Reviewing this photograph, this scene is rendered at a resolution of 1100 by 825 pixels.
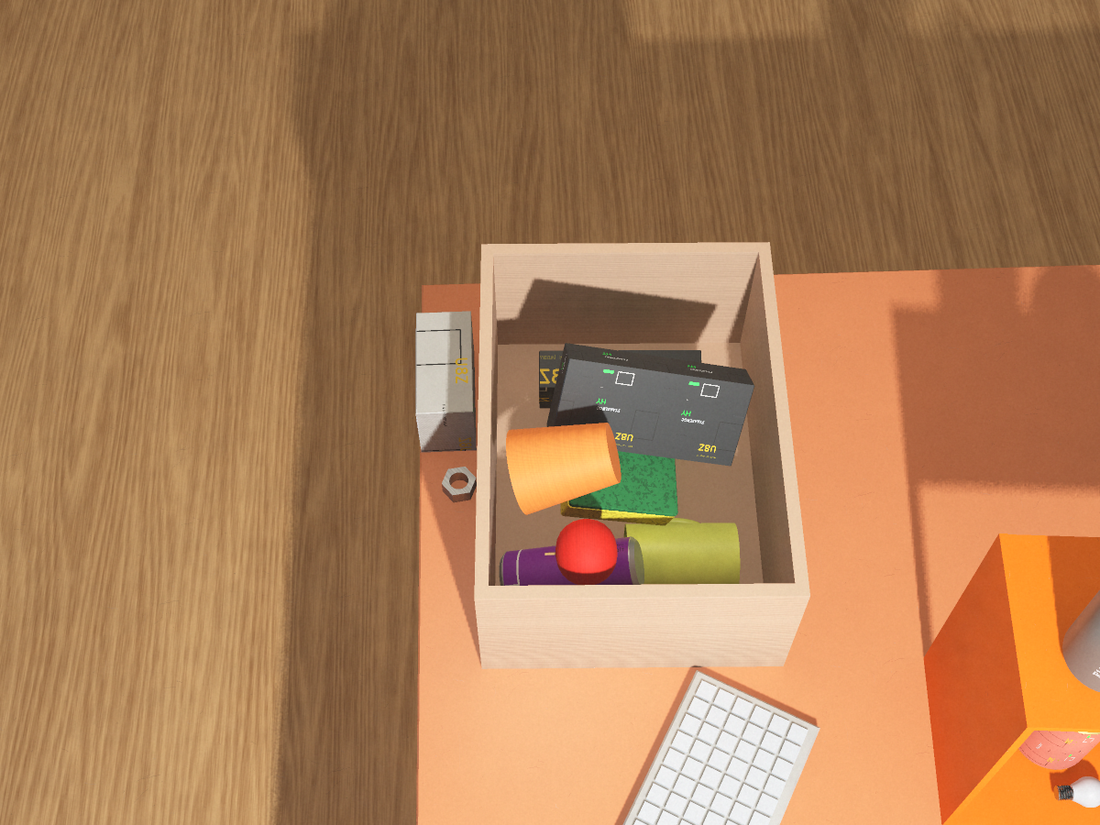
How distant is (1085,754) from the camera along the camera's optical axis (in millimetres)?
1325

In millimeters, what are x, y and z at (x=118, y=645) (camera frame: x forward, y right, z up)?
(2152, -655, -355)

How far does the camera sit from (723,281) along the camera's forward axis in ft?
4.955

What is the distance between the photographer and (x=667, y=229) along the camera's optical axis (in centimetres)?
257.5

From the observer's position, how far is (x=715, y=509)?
4.914 ft

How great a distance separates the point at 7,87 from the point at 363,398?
3.374 ft

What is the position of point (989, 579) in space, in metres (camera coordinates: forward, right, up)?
(1.200, 0.373, -0.142)

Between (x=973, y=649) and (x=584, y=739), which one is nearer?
(x=973, y=649)

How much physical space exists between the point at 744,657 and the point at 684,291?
0.397 m

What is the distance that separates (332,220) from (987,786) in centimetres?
164.5

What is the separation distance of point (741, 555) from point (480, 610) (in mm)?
322

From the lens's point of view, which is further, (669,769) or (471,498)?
(471,498)

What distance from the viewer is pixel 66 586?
2.203m

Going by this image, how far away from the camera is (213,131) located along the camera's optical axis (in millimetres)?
2697

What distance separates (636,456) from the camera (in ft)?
4.601

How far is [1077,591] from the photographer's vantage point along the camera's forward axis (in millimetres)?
1151

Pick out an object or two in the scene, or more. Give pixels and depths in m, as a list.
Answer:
- cup (560,463): 1.302 m

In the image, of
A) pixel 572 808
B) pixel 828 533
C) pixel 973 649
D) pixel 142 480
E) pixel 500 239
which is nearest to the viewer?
pixel 973 649
